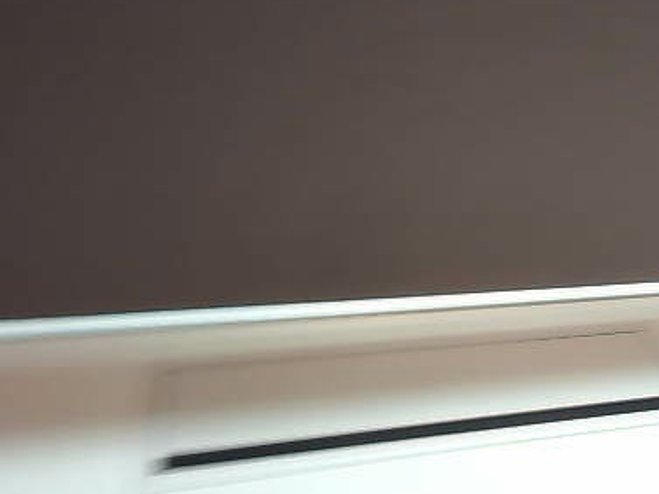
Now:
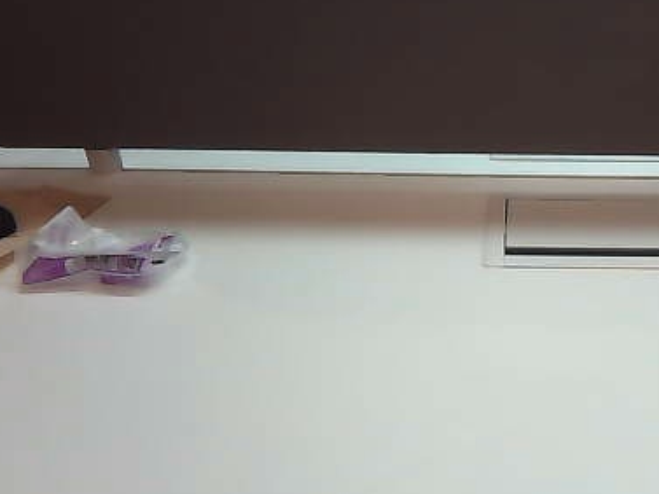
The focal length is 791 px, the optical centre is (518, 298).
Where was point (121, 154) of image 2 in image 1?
out of view
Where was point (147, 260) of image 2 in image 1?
out of view
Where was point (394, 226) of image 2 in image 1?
[38, 433]
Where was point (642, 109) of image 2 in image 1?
[317, 268]
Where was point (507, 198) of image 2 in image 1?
[177, 367]
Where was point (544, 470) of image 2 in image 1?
out of view
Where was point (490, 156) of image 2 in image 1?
[154, 314]
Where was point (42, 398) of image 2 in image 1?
out of view
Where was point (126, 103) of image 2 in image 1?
out of view
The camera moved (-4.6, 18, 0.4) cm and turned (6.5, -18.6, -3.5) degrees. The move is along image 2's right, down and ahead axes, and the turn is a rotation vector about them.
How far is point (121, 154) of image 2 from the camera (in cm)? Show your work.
Match in image 1: out of view, so can't triangulate
Estimated depth ≈ 62.5 cm
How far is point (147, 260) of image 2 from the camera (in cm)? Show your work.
Match in image 1: out of view, so can't triangulate
Estimated depth ≈ 47.7 cm
